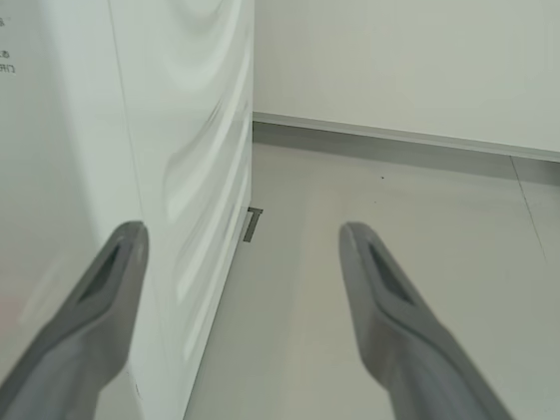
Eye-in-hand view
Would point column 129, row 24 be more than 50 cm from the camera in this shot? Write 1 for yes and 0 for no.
0
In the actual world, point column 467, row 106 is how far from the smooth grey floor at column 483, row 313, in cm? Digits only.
35.0
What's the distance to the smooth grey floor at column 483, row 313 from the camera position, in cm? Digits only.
69.4
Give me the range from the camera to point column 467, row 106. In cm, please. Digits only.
85.3
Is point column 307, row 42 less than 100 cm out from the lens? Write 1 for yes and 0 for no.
1
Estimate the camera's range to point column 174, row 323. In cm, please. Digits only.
43.5
